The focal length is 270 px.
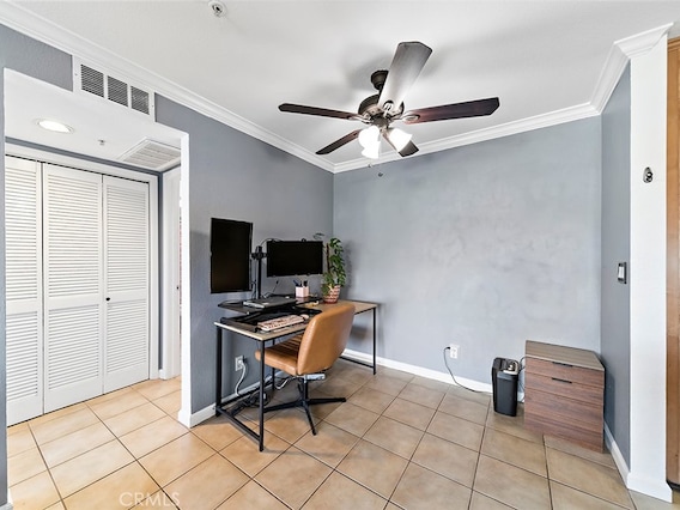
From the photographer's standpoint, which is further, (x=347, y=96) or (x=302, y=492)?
(x=347, y=96)

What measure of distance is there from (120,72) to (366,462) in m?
2.89

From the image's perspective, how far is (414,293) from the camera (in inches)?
122

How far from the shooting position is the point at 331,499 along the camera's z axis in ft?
4.81

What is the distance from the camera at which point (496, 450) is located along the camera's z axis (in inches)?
75.7

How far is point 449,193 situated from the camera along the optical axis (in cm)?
292

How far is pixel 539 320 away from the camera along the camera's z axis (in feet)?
8.20

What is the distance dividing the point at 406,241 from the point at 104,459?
3097 mm

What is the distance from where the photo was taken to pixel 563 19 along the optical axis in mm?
1480

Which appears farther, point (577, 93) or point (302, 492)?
point (577, 93)

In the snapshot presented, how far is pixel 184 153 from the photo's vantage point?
202 centimetres

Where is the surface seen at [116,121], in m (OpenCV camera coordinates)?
(-1.51, -0.90, 1.74)

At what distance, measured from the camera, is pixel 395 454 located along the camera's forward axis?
184cm

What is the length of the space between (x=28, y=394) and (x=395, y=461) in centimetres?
283

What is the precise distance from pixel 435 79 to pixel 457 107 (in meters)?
0.51

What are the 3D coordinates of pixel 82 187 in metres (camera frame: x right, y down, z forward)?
(-2.31, -0.60, 2.28)

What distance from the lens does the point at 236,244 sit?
212 cm

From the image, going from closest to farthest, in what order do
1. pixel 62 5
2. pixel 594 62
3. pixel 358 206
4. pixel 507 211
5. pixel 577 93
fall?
1. pixel 62 5
2. pixel 594 62
3. pixel 577 93
4. pixel 507 211
5. pixel 358 206

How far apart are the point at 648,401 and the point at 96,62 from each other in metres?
3.64

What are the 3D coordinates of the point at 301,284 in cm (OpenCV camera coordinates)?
(-46, 33, 304)

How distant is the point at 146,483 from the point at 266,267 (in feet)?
5.61

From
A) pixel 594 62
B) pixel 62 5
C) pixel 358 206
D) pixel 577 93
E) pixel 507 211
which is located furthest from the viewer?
pixel 358 206

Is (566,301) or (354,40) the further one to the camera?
(566,301)
